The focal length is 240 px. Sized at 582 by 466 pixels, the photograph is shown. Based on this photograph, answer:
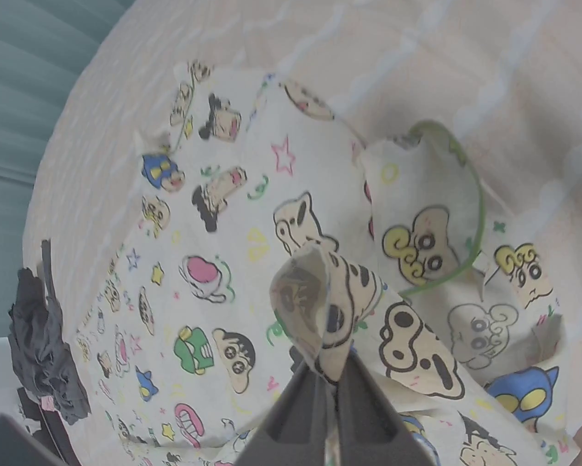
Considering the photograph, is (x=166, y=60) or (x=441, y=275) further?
(x=166, y=60)

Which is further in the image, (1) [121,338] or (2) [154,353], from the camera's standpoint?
(1) [121,338]

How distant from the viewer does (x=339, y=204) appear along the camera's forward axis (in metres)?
0.136

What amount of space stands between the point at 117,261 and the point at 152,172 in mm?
136

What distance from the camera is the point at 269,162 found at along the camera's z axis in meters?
0.168

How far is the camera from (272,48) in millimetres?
201

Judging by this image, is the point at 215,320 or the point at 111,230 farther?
the point at 111,230

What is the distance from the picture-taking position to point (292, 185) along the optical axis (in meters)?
0.157

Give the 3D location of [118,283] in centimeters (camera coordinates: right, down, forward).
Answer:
(-22.5, 6.5, 27.5)

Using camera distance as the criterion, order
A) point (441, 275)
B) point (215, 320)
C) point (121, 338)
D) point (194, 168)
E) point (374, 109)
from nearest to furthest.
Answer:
point (441, 275), point (374, 109), point (215, 320), point (194, 168), point (121, 338)

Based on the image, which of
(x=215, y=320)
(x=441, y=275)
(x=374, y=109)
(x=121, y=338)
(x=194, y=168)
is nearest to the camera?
(x=441, y=275)

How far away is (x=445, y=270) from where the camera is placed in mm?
114

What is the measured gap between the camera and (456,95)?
5.02 inches

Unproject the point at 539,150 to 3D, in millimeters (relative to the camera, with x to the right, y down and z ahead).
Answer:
(158, -54, 98)

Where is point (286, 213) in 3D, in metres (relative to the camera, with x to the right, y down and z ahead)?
(-0.003, -0.013, 0.159)

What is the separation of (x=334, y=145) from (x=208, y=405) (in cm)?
25.2

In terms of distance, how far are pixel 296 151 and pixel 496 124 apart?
0.452 ft

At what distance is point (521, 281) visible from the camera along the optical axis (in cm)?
9.8

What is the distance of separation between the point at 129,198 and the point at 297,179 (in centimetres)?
25.7

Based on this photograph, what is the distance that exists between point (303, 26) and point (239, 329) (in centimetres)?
28.2

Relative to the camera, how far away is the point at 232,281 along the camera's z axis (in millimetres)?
189

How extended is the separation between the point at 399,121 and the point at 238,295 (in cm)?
17.5

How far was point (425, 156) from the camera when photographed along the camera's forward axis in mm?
114
